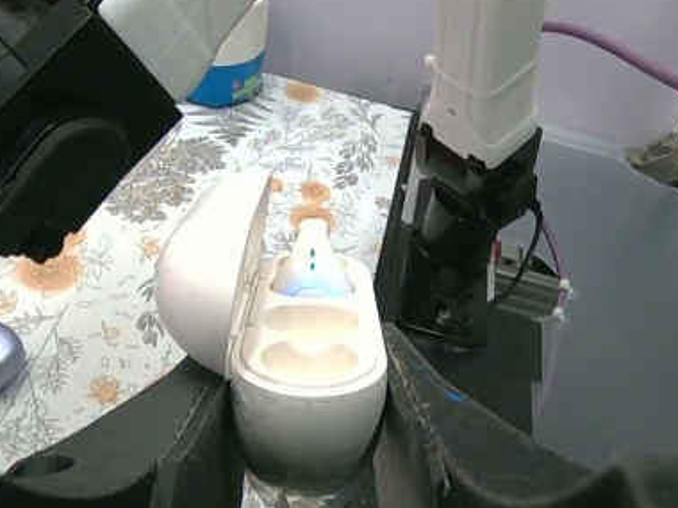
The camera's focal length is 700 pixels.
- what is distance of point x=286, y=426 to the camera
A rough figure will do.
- 0.10 m
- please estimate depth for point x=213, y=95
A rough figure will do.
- 0.70 m
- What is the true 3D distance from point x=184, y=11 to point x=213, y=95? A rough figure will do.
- 0.49 m
